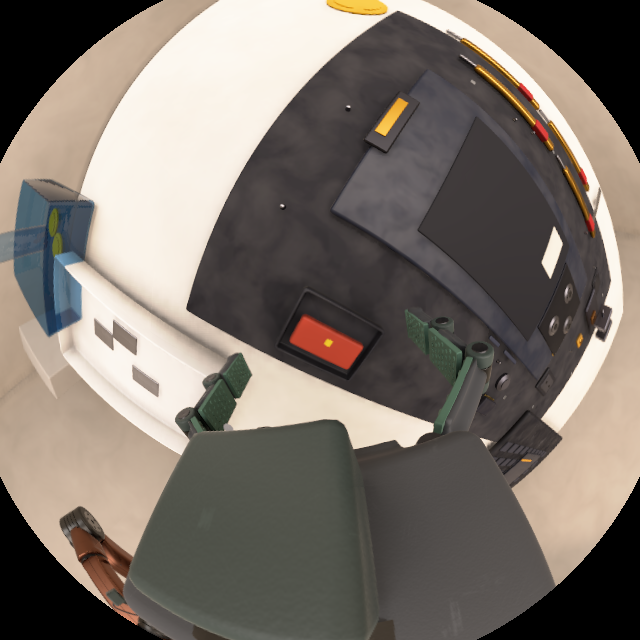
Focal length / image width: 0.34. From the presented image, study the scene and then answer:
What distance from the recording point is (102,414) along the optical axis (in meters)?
1.005

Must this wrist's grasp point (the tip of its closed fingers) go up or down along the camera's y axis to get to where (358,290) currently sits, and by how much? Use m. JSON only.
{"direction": "up", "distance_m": 0.050}

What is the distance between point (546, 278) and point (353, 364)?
1.040ft

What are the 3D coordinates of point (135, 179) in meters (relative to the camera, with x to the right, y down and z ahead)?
(-0.245, -0.187, 0.165)

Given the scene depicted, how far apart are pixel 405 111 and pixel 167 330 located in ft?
1.174

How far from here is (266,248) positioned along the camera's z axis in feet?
0.643

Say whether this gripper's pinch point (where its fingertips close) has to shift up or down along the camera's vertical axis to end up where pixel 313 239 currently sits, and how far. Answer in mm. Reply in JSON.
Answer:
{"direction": "up", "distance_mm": 96}

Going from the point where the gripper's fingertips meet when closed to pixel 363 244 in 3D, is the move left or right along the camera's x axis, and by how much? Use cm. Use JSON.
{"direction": "right", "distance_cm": 3.9}

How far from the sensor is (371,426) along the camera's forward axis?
0.290m

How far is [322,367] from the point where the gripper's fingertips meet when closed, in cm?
5.8

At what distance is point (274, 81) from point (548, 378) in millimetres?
670

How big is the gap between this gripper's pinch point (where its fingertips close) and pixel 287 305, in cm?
6.7

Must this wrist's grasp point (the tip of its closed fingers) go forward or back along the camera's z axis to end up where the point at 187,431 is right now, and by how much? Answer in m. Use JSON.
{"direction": "back", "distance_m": 0.073}

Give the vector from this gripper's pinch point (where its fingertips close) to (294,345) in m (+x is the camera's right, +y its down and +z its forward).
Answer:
(-0.030, 0.006, 0.050)

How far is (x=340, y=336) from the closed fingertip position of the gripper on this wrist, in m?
0.037

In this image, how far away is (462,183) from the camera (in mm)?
155

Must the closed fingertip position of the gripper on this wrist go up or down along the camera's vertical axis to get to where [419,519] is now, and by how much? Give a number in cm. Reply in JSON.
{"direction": "down", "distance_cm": 1.6}

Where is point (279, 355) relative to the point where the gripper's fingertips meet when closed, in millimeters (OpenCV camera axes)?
(-49, 19, 65)

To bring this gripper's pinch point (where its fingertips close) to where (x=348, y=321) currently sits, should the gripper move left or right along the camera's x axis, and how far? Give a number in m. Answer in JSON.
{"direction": "right", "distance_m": 0.025}

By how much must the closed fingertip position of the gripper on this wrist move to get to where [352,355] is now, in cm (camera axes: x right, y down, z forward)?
(2.9, 1.5, 3.9)
